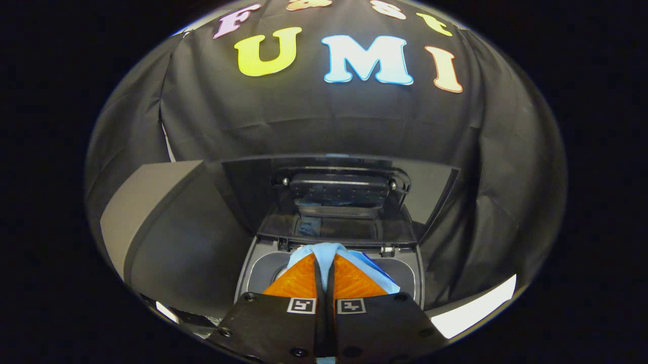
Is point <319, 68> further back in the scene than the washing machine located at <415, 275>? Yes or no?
yes
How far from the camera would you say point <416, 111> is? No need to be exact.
55 centimetres
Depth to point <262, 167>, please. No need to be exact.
22 centimetres
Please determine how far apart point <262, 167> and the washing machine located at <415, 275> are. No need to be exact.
37 centimetres
